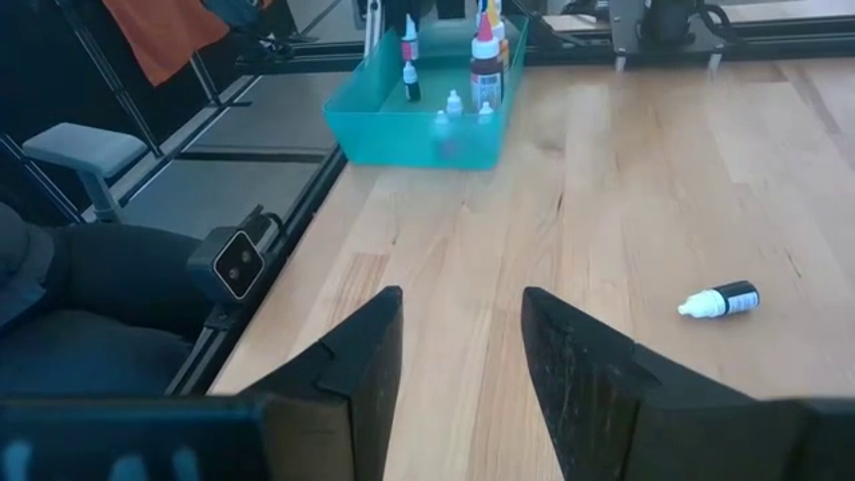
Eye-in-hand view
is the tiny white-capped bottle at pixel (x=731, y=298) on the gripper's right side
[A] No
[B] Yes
[B] Yes
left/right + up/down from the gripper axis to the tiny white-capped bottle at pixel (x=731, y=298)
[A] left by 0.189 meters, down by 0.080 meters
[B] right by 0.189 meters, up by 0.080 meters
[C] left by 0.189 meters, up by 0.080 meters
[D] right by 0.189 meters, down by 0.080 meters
[D] right by 0.189 meters, down by 0.080 meters
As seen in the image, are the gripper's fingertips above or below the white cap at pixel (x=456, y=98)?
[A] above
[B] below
[B] below
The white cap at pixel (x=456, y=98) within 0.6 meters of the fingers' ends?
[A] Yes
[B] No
[A] Yes
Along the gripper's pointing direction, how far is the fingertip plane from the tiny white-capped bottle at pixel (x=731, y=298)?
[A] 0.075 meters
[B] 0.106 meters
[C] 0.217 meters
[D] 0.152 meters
[D] 0.152 meters
